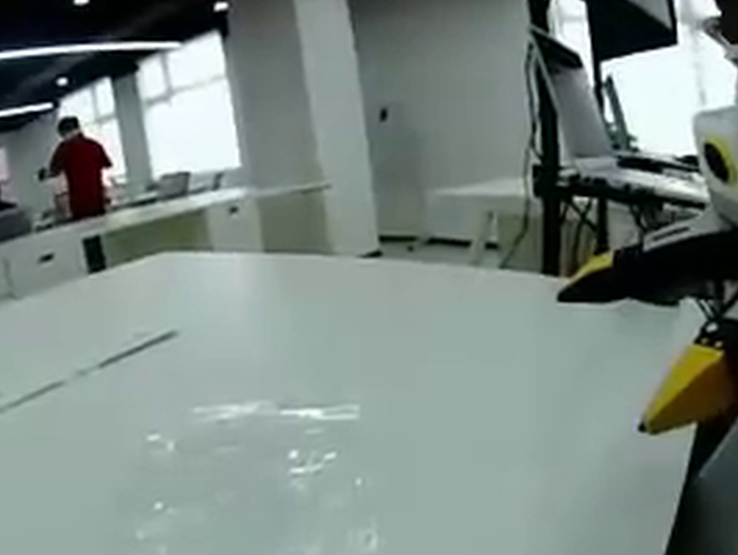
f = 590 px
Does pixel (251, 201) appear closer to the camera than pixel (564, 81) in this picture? Nope
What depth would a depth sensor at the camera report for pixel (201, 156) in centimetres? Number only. 548
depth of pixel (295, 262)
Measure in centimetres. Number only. 112
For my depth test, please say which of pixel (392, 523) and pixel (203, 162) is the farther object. pixel (203, 162)
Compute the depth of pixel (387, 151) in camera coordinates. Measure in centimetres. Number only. 540
